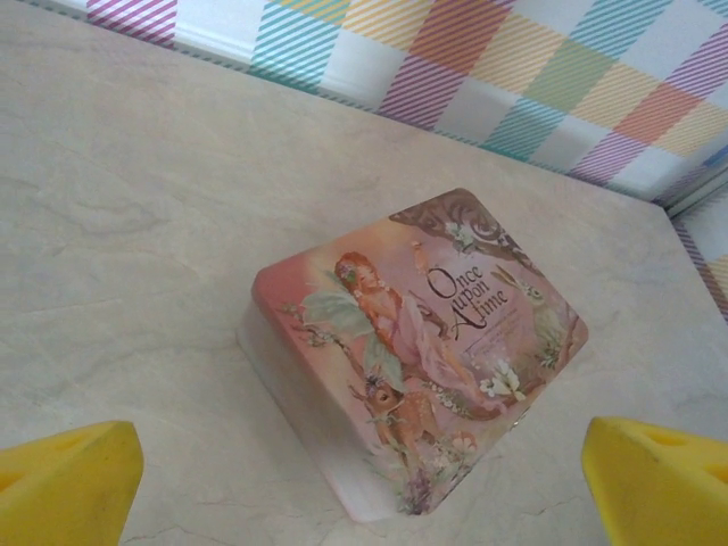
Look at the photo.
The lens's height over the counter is 33.0 centimetres.
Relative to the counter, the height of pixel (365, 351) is 8.7 centimetres.
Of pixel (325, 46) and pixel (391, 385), pixel (325, 46) is lower.
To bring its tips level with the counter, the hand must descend 24.1 centimetres.
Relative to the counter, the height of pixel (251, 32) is 3.9 centimetres.
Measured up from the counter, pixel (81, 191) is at 0.0 centimetres.
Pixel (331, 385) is 8.7 centimetres above the counter.
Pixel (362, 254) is 8.6 centimetres above the counter.
